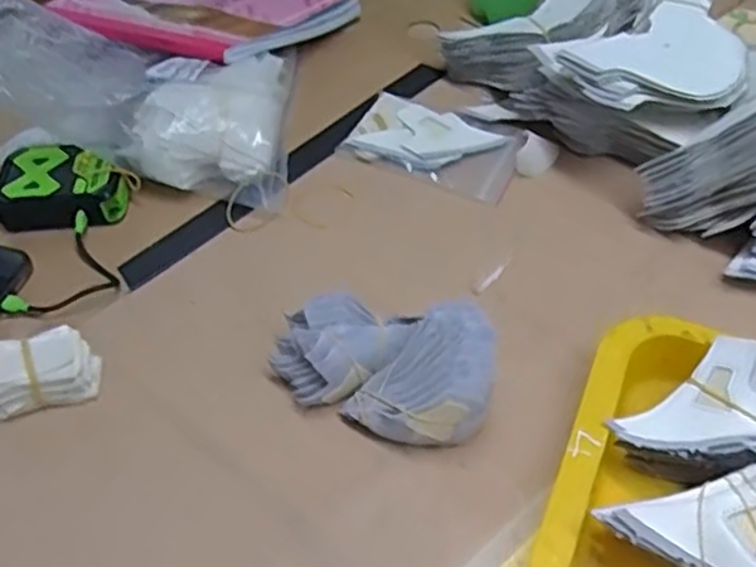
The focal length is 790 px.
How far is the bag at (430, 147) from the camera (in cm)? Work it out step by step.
Endpoints: (360, 120), (514, 172)
Actual size ≈ 12.4 cm
Size in pixels = √((514 - 360)² + (172 - 120)²) = 163 px
Distance = focal length × actual size / size in pixels = 790 × 12.4 / 163 = 60.1 cm
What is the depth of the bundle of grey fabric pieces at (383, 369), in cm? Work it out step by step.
Endpoints: (270, 362), (494, 377)
Actual size ≈ 13.0 cm
Size in pixels = √((494 - 270)² + (377 - 362)²) = 225 px
Distance = focal length × actual size / size in pixels = 790 × 13.0 / 225 = 45.6 cm
